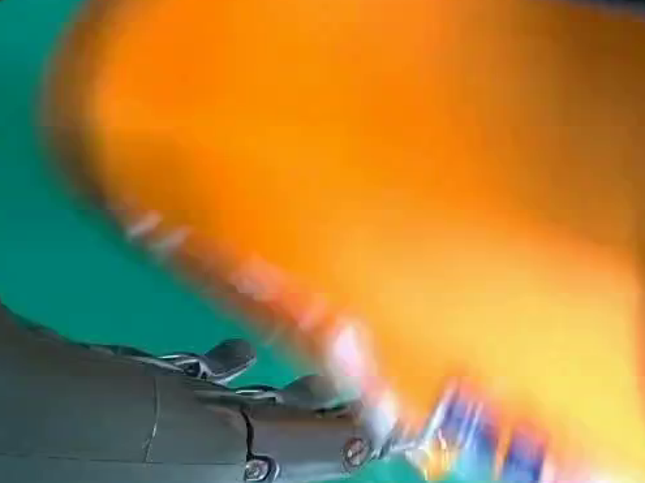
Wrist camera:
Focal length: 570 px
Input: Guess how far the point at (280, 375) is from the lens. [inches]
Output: 13.4 in
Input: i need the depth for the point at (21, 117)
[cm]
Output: 21.4 cm
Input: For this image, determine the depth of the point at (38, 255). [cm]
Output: 24.0 cm
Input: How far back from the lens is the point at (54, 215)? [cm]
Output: 23.6 cm
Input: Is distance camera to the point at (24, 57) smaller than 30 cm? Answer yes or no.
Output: Yes
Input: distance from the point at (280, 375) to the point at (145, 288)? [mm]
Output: 108 mm
